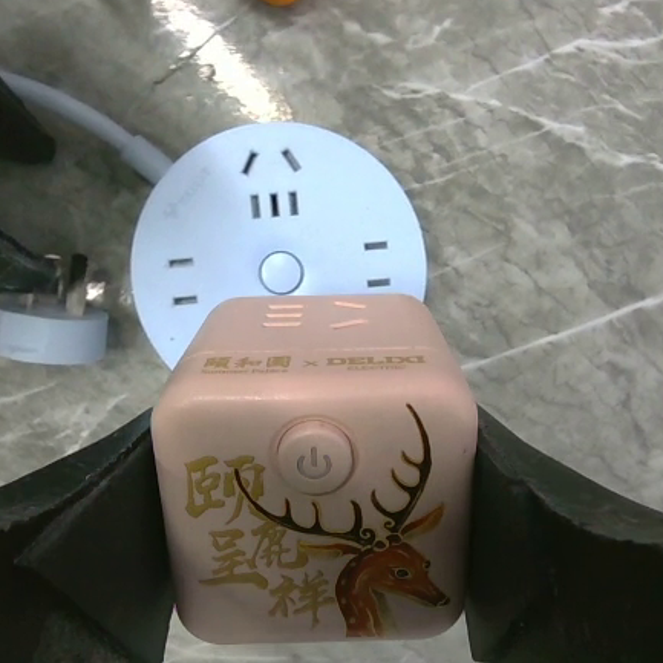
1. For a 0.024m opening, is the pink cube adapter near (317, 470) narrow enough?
no
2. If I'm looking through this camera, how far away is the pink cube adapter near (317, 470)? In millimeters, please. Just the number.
101
